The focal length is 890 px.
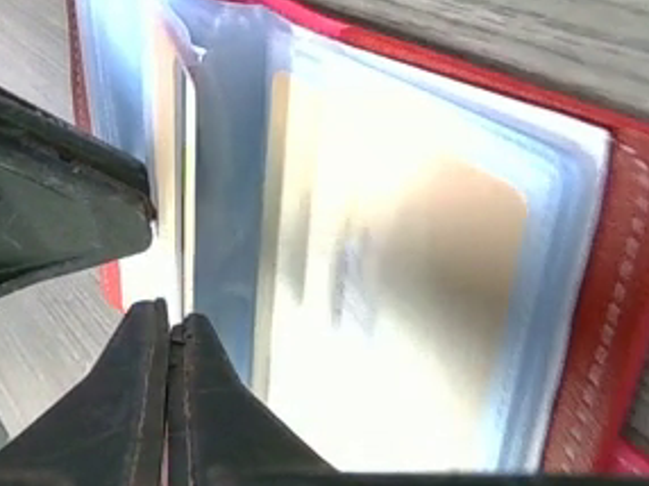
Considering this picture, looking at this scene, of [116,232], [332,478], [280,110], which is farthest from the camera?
[116,232]

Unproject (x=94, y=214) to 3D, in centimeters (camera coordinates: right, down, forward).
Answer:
(-5.0, -0.6, 18.9)

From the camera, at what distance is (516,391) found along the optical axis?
13.4 centimetres

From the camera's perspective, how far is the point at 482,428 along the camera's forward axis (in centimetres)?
14.2

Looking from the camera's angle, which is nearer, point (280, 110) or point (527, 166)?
point (527, 166)

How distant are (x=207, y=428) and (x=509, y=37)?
6.6cm

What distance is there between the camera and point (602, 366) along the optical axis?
4.76 inches

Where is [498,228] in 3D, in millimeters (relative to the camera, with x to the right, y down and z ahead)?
(24, -2, 130)

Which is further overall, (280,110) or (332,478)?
(280,110)

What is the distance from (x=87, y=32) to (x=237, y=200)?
6.8cm

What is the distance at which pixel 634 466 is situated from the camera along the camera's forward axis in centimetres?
12.1

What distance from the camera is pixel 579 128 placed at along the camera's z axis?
115 millimetres

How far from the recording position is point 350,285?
162mm

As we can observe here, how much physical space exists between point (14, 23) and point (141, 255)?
11.6 cm

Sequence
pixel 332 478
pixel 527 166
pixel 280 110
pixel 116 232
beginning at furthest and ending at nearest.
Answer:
pixel 116 232, pixel 280 110, pixel 527 166, pixel 332 478

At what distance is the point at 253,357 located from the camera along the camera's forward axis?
192mm

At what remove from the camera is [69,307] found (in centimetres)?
30.3

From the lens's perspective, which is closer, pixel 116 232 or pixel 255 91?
pixel 255 91

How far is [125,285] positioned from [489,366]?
12.8 cm

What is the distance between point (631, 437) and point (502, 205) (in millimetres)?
34

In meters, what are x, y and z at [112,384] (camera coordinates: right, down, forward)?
(-0.025, 0.017, 0.102)

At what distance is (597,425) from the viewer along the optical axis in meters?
0.124

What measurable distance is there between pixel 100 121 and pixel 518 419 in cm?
13.0
